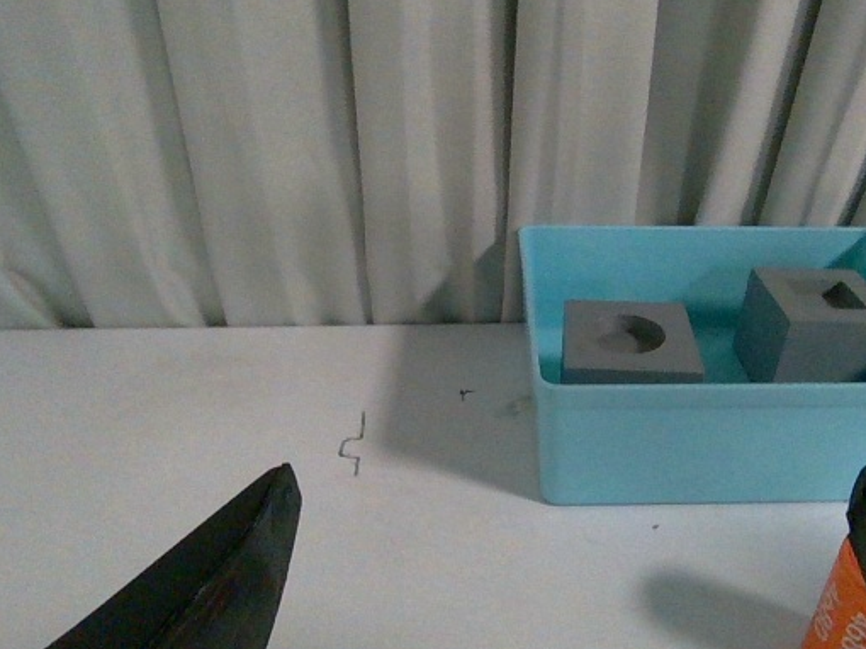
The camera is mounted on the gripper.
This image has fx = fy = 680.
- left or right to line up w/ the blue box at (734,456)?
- Right
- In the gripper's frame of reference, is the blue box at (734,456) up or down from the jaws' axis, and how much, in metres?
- Down by 0.207 meters
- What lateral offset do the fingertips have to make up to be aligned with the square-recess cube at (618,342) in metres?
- Right by 0.076 meters
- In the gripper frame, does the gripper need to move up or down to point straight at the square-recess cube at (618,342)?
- Down
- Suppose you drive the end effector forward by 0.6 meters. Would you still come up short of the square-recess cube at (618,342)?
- No
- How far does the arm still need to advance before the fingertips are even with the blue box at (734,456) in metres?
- 0.246 meters
